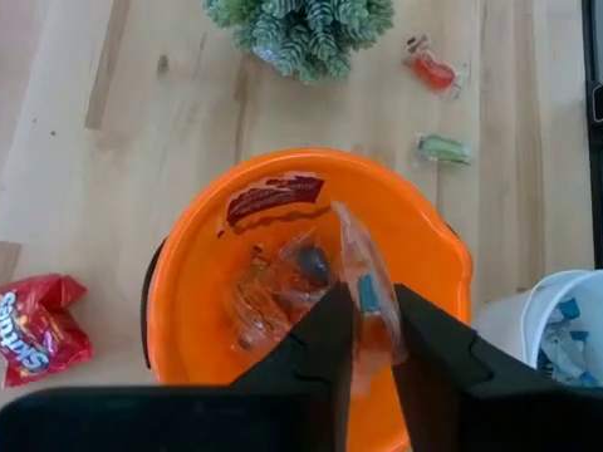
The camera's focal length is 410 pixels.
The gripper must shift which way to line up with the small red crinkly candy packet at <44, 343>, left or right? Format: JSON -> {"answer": "left"}
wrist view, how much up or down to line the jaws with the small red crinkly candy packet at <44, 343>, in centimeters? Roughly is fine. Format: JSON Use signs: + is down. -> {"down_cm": 10}
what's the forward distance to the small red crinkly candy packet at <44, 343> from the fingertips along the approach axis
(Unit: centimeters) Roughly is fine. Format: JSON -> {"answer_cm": 13}
